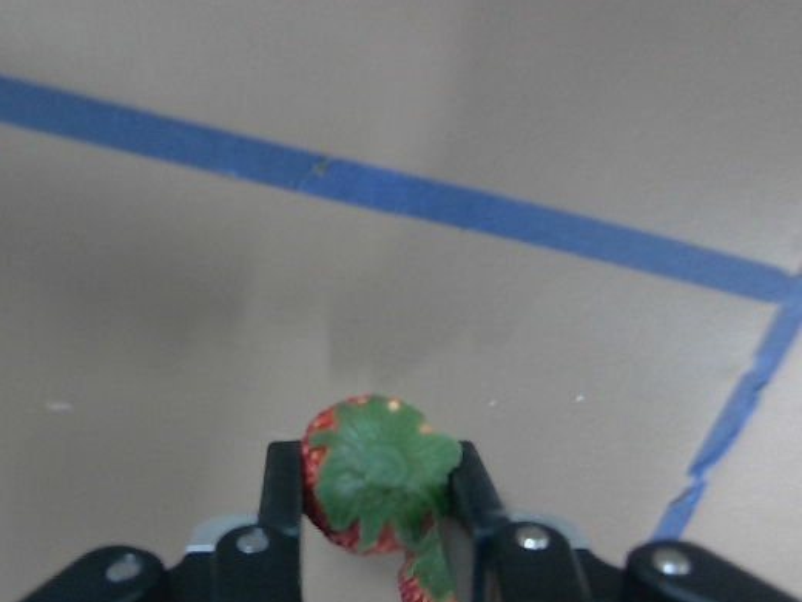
Input: Compared to 1 centimetre, is the strawberry at (x=375, y=463) wider?
Output: yes
Input: Find the distance between the strawberry at (x=375, y=463) and the camera. Roughly is fine. Spell it out.
Output: fourteen centimetres
